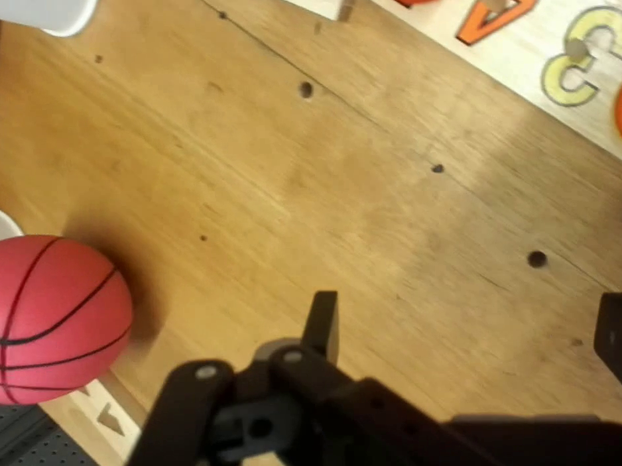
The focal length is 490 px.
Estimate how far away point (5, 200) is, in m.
0.432
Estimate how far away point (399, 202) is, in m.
0.271
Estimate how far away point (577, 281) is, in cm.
24.5
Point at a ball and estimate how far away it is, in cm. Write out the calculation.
Pixel: (38, 317)
Edge pixels: (42, 235), (42, 402)
Size in pixels = 402 - 235 = 167 px
Actual size: about 11.1 cm
Distance from the camera = focal length * actual size / size in pixels = 490 * 11.1 / 167 = 32.6 cm
